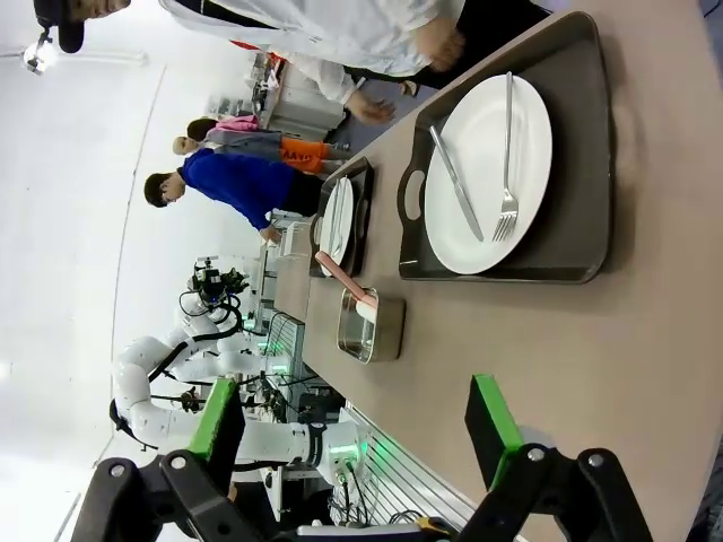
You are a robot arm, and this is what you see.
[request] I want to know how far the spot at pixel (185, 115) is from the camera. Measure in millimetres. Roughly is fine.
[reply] 4246
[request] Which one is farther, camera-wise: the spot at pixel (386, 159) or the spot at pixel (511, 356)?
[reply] spot at pixel (386, 159)
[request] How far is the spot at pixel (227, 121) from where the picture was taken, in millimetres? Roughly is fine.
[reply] 3313
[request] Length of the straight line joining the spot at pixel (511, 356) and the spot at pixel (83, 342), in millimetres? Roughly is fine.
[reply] 4845
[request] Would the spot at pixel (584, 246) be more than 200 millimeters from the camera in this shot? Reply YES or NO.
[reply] YES.
